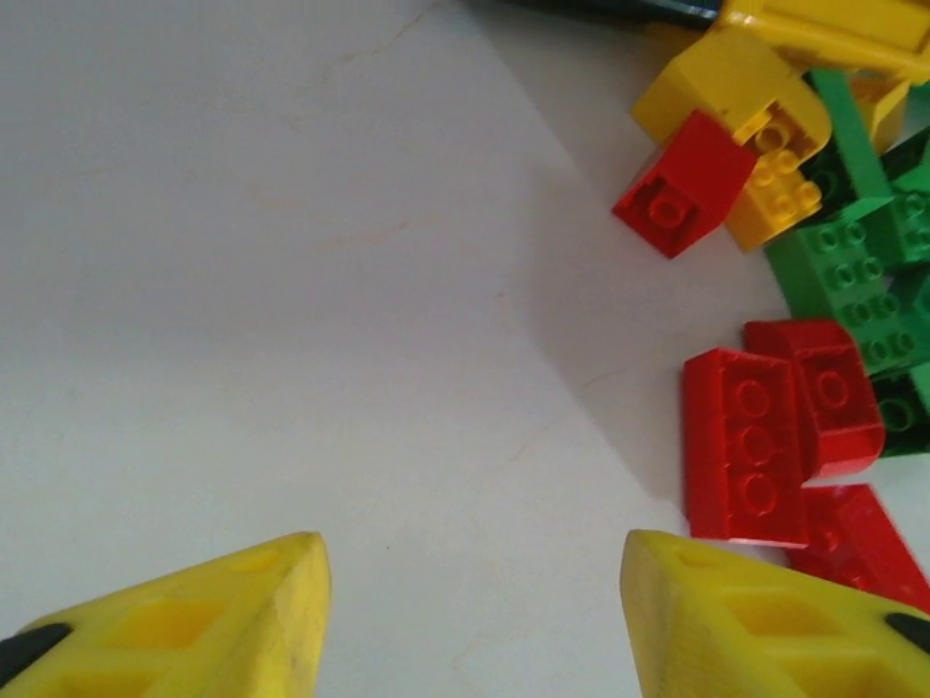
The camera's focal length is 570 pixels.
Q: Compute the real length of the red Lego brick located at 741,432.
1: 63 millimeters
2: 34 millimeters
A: 1
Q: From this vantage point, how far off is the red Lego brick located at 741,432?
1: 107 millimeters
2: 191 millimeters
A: 2
